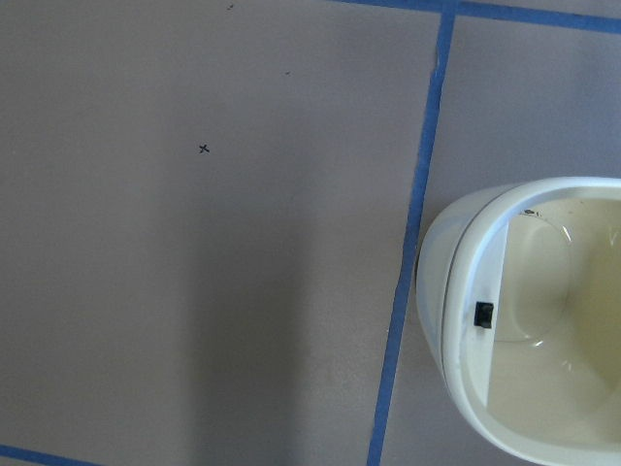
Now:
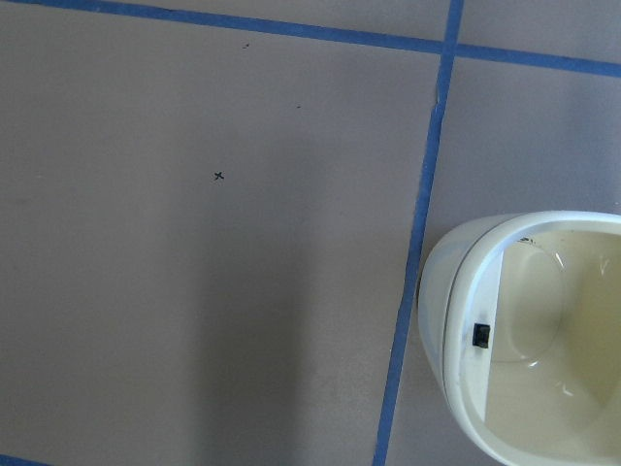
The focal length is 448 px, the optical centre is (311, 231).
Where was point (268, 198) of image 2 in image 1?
[257, 172]
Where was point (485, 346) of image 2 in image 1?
[488, 325]
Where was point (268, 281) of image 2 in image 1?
[258, 259]
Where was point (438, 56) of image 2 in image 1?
[437, 15]
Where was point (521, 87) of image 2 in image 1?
[527, 48]
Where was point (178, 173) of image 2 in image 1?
[160, 146]
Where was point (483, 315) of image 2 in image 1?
[486, 292]
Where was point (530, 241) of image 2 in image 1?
[535, 214]
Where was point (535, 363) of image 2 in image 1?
[540, 342]
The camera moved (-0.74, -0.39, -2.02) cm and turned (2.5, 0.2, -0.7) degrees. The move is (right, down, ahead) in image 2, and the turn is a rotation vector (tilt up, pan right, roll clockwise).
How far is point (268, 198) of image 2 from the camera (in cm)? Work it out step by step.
In image 1: (257, 172)
Lens distortion: small
Without the rotation = (257, 172) rotated by (-2.5, -0.2, 0.7) degrees = (256, 191)
Parallax in x = 256 - 268 = -12 px
Pixels from centre = 256 - 311 = -55 px
Depth = (focal length · move right - pixels from centre · move ahead) / parallax = (448 · (-0.74) - (-55) · (-2.02)) / (-12) = (-331.52 - 111.1) / (-12) = -442.62 / (-12) = 36.9 cm
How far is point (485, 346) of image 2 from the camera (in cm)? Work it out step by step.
In image 1: (488, 325)
Lens distortion: small
Without the rotation = (488, 325) rotated by (-2.5, -0.2, 0.7) degrees = (487, 348)
Parallax in x = 487 - 485 = 2 px, too small to triangulate
Estimated depth ≈ 22.4 cm
